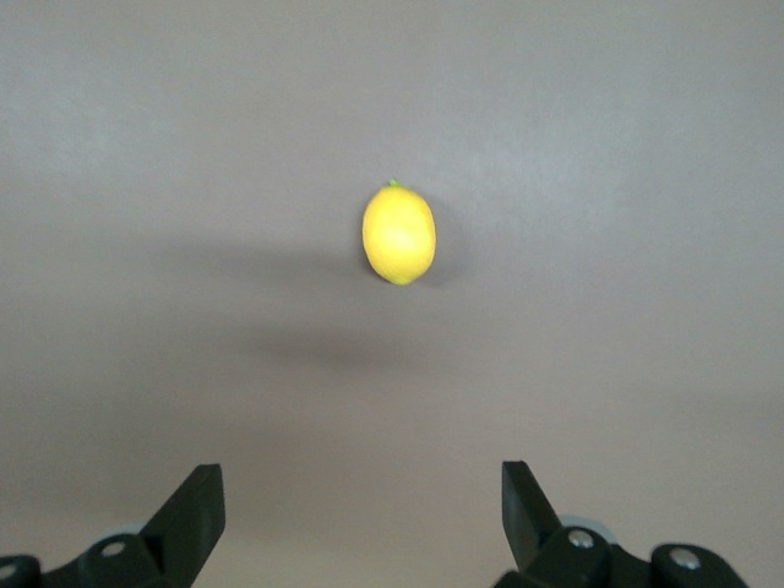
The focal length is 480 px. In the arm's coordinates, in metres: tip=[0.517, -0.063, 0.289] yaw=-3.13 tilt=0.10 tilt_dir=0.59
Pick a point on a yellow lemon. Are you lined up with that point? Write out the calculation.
Yellow lemon: pixel (398, 226)
Going straight down, the gripper lands at: (406, 307)
Error right in the picture ≈ -0.003 m
Error up in the picture ≈ 0.076 m
Picture right, in the arm's axes = (cos(yaw), sin(yaw)) = (cos(-3.13), sin(-3.13)) = (-1.000, -0.012)
Picture up, in the arm's axes = (-sin(yaw), cos(yaw)) = (0.012, -1.000)
Move = error right * picture right + error up * picture up = -0.003 * (-1.000, -0.012) + 0.076 * (0.012, -1.000) = (0.004, -0.076) m
Goal = tip + move = (0.517, -0.063) + (0.004, -0.076) = (0.521, -0.139) m
Length of the move = sqrt(0.004^2 + (-0.076)^2) = 0.076 m
Lined up (within 0.02 m)? 0.076 >= 0.02, so no
